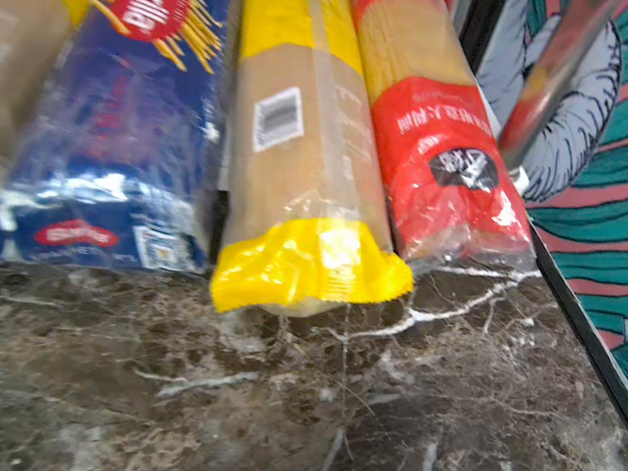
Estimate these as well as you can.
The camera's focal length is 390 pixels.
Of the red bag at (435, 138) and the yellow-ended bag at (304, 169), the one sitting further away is the red bag.
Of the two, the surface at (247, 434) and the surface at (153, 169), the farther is the surface at (247, 434).
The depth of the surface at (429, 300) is 0.26 meters.
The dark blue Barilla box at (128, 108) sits 0.18 meters from the camera.
